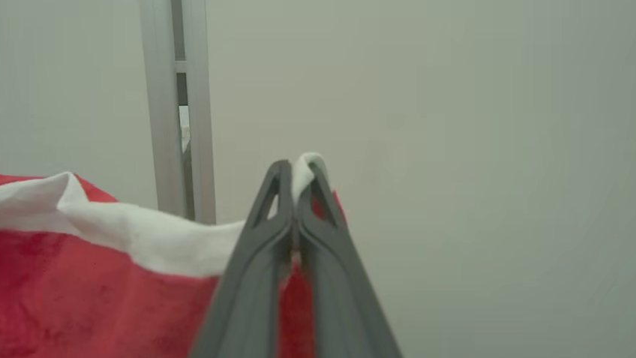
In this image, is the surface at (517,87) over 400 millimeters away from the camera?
yes
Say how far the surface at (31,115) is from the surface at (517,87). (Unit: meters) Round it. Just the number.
0.67
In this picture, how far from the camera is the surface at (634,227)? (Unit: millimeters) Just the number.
537
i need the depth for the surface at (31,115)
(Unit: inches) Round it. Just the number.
19
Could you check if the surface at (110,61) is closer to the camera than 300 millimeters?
no
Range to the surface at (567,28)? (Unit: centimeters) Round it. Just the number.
47
